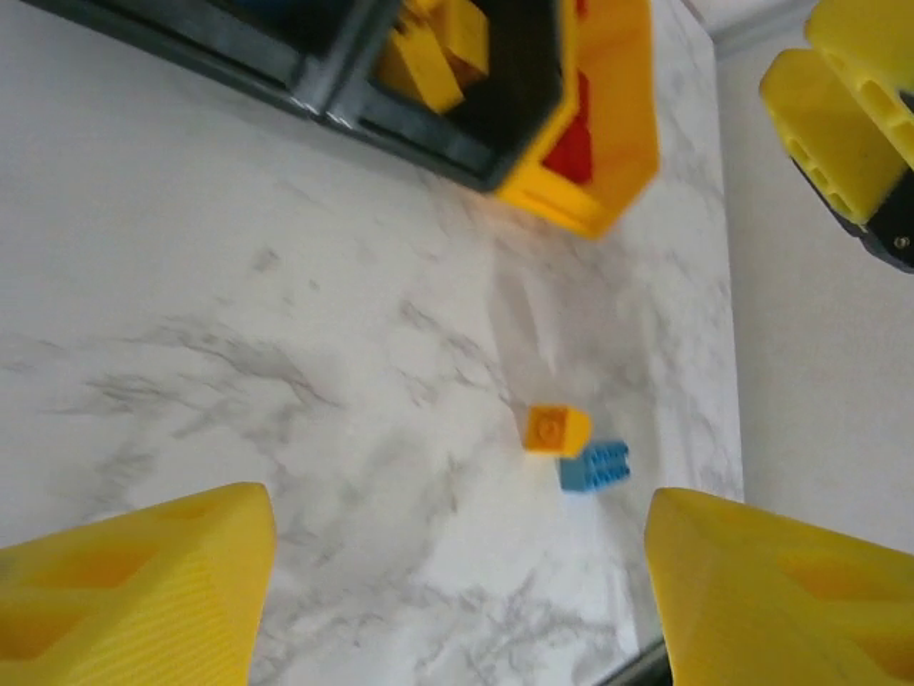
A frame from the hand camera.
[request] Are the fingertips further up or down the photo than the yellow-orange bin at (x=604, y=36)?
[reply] Down.
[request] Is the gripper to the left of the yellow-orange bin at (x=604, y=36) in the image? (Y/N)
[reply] Y
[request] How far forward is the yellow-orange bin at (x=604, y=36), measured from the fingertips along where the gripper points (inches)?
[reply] Approximately 15.9in.
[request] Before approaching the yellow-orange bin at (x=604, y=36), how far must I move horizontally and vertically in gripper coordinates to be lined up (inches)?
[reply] Right by 4.0in / up by 2.6in.
